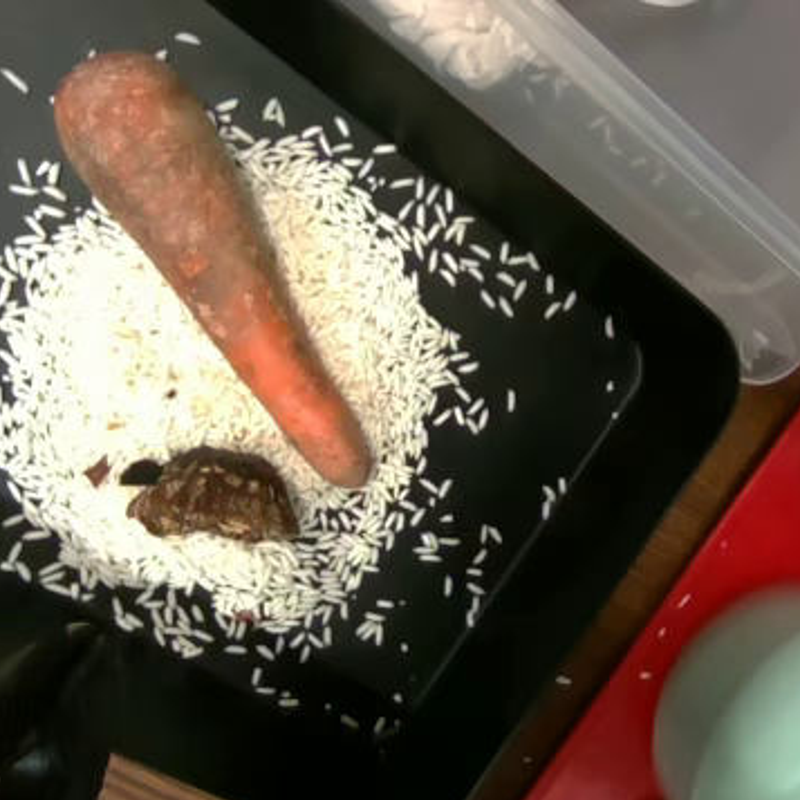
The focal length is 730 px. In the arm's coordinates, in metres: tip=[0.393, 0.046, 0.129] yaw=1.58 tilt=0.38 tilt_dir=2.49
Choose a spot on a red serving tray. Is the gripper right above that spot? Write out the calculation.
Red serving tray: at (792, 536)
Spot straight below the gripper: (365, 459)
Offset right in the picture: about 0.159 m
Offset up in the picture: about -0.040 m
Picture right, in the arm's axes = (cos(yaw), sin(yaw)) = (cos(1.58), sin(1.58)) = (-0.009, 1.000)
Picture up, in the arm's axes = (-sin(yaw), cos(yaw)) = (-1.000, -0.009)
Move = offset right * picture right + offset up * picture up = 0.159 * (-0.009, 1.000) + (-0.040) * (-1.000, -0.009) = (0.039, 0.159) m
Target = tip + move = (0.393, 0.046) + (0.039, 0.159) = (0.432, 0.205) m
Distance to move = sqrt(0.039^2 + 0.159^2) = 0.164 m
Lined up (within 0.02 m)? 0.164 >= 0.02, so no
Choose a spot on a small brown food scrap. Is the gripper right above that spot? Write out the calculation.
Small brown food scrap: at (220, 491)
Spot straight below the gripper: (365, 459)
Offset right in the picture: about -0.040 m
Offset up in the picture: about -0.006 m
Picture right, in the arm's axes = (cos(yaw), sin(yaw)) = (cos(1.58), sin(1.58)) = (-0.009, 1.000)
Picture up, in the arm's axes = (-sin(yaw), cos(yaw)) = (-1.000, -0.009)
Move = offset right * picture right + offset up * picture up = -0.040 * (-0.009, 1.000) + (-0.006) * (-1.000, -0.009) = (0.006, -0.040) m
Target = tip + move = (0.393, 0.046) + (0.006, -0.040) = (0.399, 0.006) m
Distance to move = sqrt(0.006^2 + (-0.040)^2) = 0.040 m
Lined up (within 0.02 m)? 0.040 >= 0.02, so no
